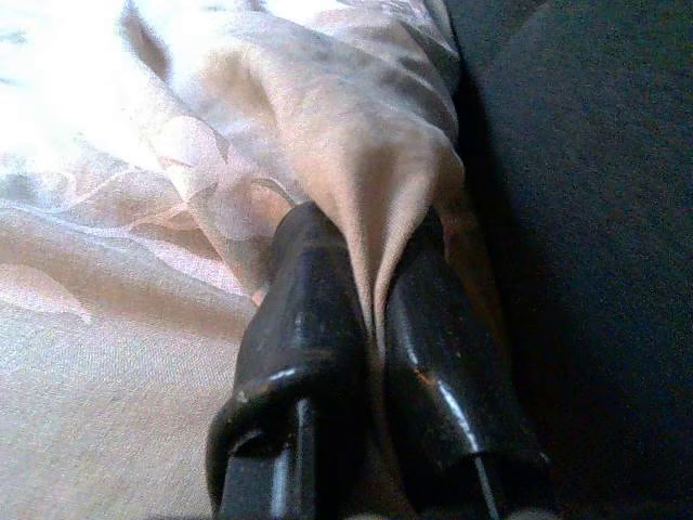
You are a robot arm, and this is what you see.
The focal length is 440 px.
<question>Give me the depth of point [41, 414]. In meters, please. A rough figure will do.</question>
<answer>0.08 meters</answer>
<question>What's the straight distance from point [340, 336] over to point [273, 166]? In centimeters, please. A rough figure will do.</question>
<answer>5 centimeters</answer>
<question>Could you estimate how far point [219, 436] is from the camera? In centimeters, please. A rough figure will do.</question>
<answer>6 centimeters</answer>
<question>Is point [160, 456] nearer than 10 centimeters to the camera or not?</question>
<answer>yes</answer>
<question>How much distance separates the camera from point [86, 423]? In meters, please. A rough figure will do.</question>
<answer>0.08 meters</answer>
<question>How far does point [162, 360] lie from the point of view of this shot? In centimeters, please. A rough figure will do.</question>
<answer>9 centimeters</answer>
